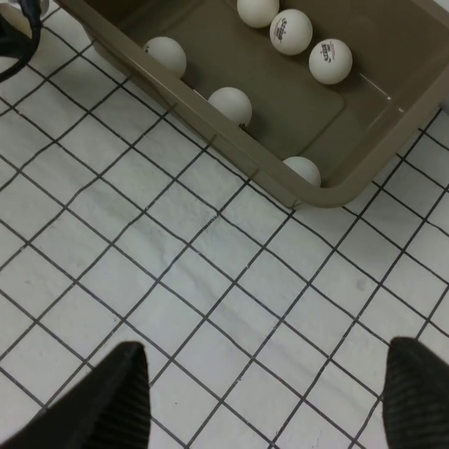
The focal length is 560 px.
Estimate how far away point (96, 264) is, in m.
0.448
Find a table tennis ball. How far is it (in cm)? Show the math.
Position in the image: (291, 25)
Opposite edges: (269, 32), (312, 32)
Apparent size = 312 - 269 = 43 px
True size ~ 4.0 cm
Depth = focal length * true size / apparent size = 560 * 4.0 / 43 = 52.1 cm
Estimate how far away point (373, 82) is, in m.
0.557
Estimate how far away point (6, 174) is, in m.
0.462
